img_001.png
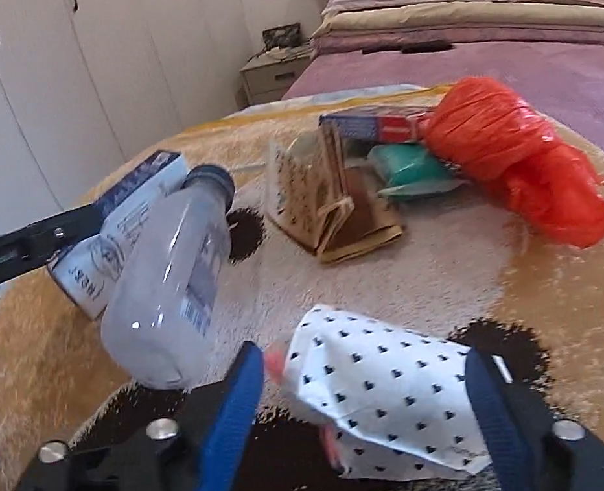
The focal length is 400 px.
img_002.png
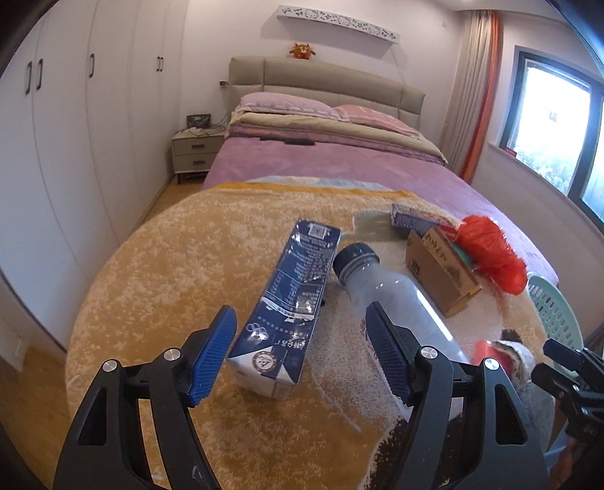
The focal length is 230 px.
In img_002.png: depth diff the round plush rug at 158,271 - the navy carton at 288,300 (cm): 5.6
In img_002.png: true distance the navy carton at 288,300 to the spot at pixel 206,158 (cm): 198.2
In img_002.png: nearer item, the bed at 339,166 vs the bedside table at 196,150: bed
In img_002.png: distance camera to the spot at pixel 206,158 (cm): 176.1
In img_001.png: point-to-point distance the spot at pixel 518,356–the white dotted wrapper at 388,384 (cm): 7.4
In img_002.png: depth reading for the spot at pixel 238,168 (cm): 89.6
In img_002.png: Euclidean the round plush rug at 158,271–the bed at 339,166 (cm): 101.8
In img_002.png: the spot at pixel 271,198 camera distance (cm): 31.3
